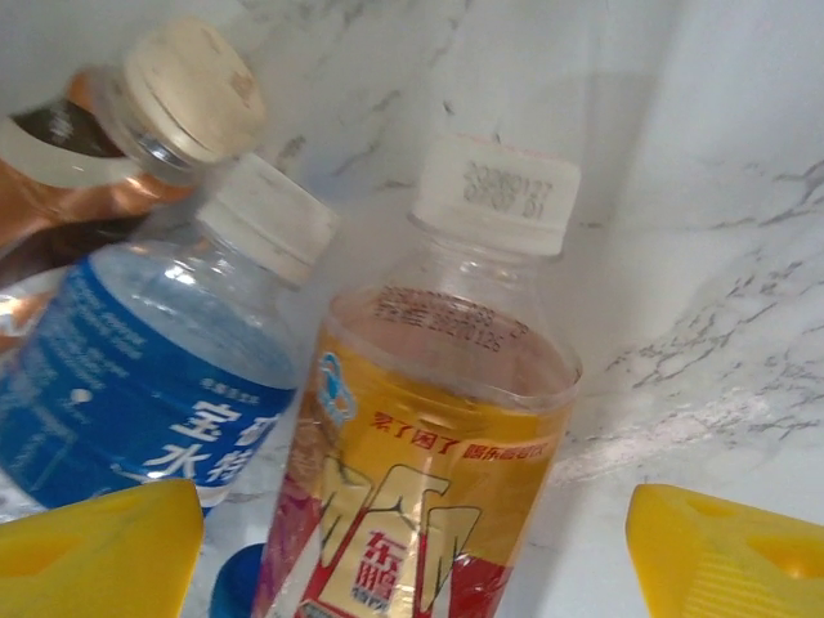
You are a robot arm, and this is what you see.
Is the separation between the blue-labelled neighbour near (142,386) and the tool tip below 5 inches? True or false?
true
